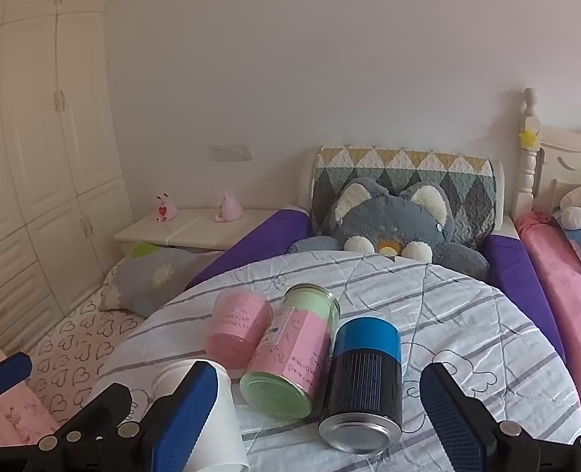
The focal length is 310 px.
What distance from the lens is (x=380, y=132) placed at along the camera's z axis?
1143 millimetres

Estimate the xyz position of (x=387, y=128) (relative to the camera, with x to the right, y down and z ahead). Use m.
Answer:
(0.365, -0.431, 1.124)

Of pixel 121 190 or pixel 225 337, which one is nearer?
pixel 225 337

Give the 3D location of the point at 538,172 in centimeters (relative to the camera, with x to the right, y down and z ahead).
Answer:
(91.3, -28.5, 88.0)

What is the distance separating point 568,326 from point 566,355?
0.247 ft

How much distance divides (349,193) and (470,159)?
46.8 cm

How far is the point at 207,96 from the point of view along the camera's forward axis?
55.58 inches

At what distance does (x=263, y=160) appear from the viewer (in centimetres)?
142.0

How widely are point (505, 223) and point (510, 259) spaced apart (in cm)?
30.7

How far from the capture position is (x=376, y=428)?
177 mm

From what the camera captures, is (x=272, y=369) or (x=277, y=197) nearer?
(x=272, y=369)

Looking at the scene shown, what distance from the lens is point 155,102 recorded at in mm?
1555

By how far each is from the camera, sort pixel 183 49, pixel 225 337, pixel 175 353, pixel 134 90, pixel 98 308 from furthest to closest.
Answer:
pixel 134 90, pixel 183 49, pixel 98 308, pixel 175 353, pixel 225 337

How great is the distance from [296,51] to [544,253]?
1.191 metres

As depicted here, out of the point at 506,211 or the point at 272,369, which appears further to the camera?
the point at 506,211

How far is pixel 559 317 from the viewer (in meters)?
0.496

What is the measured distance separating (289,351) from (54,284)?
6.102 ft

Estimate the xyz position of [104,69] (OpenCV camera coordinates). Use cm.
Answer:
(-123.0, -114.8, 156.5)

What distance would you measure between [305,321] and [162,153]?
169.2 centimetres

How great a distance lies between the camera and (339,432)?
0.188 m

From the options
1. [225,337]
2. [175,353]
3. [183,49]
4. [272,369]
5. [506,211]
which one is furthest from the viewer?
[183,49]

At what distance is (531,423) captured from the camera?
0.580 feet

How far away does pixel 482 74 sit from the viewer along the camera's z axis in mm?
871
